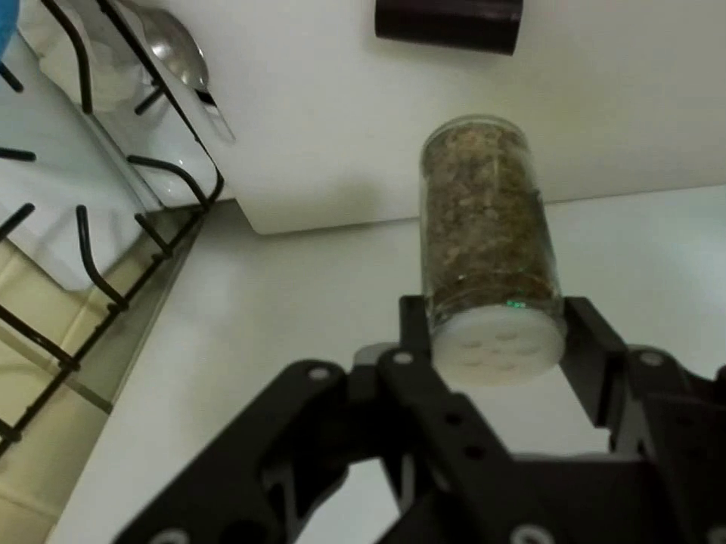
Operator: Please estimate how far the spot at pixel x=139, y=492 lies from the spot at pixel x=107, y=68. Give it in cm. A rough figure will do.
Robot: Around 34 cm
Operator: If I'm looking through this camera, how far away is the spot at pixel x=67, y=50, in cm? A rough figure will do.
Robot: Around 45 cm
Operator: Depth difference? the spot at pixel x=377, y=177 vs. the spot at pixel x=139, y=492. Give it in cm. A rough figure will do.
Robot: Around 7 cm
Operator: Tell me the distance between the camera and the spot at pixel x=227, y=124. Give it in cm. A rough figure will do.
Robot: Around 49 cm
Operator: Estimate the distance from the camera to the spot at pixel x=530, y=439. Give it in cm. A rough figure will do.
Robot: Around 36 cm
Operator: Estimate the camera's range to the spot at pixel x=107, y=68. Give it in cm. A rough figure will do.
Robot: Around 47 cm
Operator: Estimate the true distance between the spot at pixel x=530, y=439 and the spot at pixel x=227, y=124. Give it in cm. A rough figure will do.
Robot: Around 35 cm
